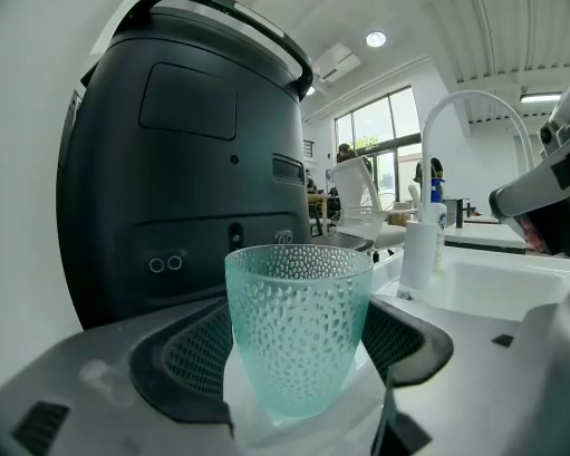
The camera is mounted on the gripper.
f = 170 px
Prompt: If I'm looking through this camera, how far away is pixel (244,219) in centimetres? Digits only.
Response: 29.6

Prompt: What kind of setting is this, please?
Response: An indoor workspace with a sink.

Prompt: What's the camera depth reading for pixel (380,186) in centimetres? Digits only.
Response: 484.0

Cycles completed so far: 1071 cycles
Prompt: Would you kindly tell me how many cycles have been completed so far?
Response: So far, 1071 cycles have been completed.

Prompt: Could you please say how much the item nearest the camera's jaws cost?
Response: Sorry, the photo can't show that.

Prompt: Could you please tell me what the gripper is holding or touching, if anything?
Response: There is a pale green, translucent textured cup between the gripper's jaws.

